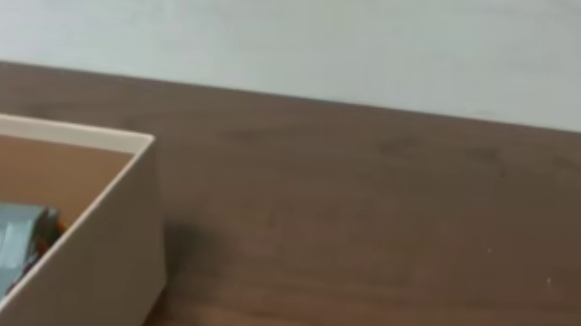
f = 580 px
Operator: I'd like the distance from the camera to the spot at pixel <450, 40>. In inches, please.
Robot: Roughly 21.8 inches.
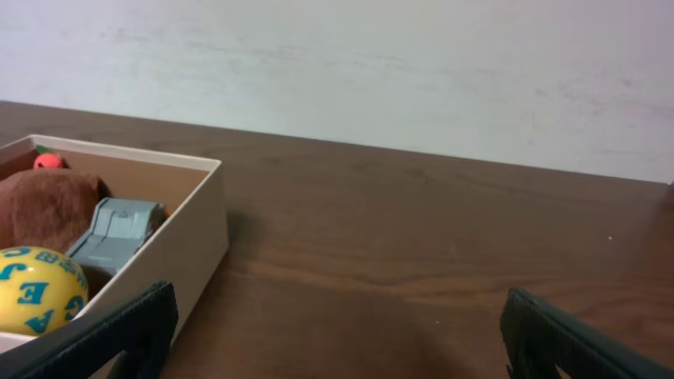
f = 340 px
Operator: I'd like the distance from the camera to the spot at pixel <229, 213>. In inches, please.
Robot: Roughly 16.1 inches.
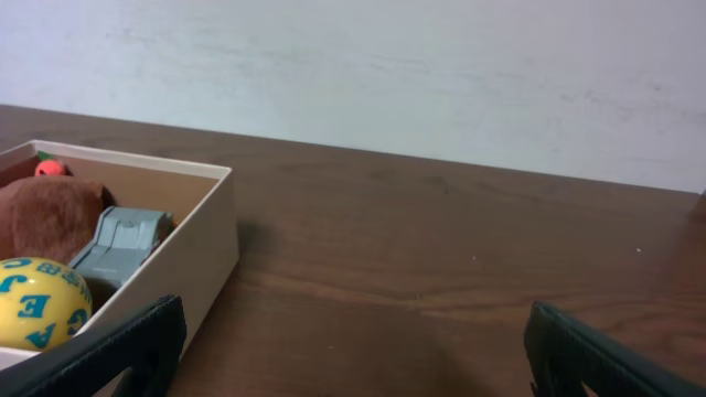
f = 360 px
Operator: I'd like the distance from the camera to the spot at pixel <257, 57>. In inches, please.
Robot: Roughly 21.3 inches.
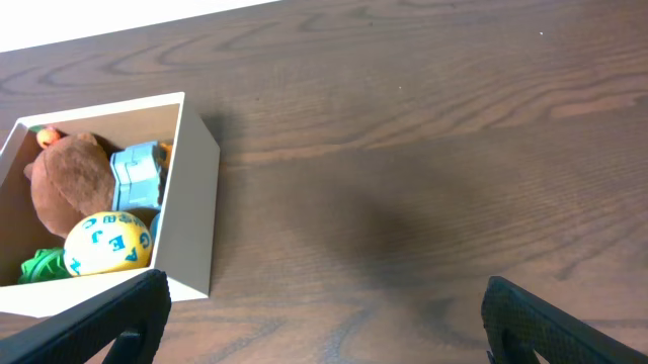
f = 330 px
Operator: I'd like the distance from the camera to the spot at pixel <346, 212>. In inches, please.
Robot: Roughly 14.1 inches.
